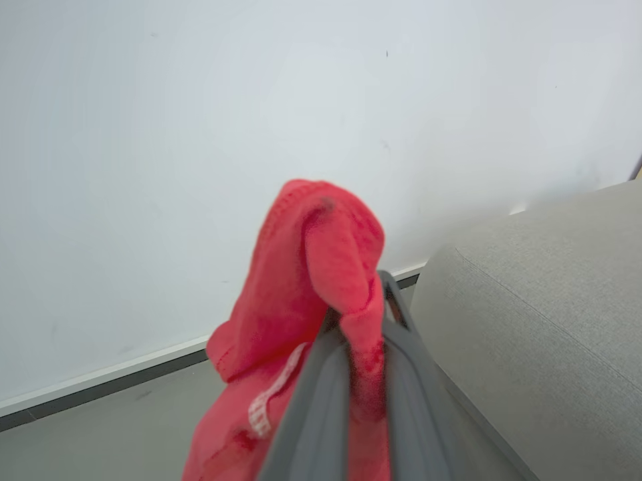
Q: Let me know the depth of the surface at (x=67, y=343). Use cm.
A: approximately 59.7 centimeters
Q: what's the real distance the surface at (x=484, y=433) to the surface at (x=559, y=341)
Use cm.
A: approximately 27.6 centimeters
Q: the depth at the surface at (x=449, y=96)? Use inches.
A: approximately 26.9 inches
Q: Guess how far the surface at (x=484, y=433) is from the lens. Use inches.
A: approximately 21.9 inches
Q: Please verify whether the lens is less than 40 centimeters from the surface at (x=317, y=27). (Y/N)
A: N
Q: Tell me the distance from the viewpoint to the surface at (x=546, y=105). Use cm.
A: approximately 83.1 centimeters
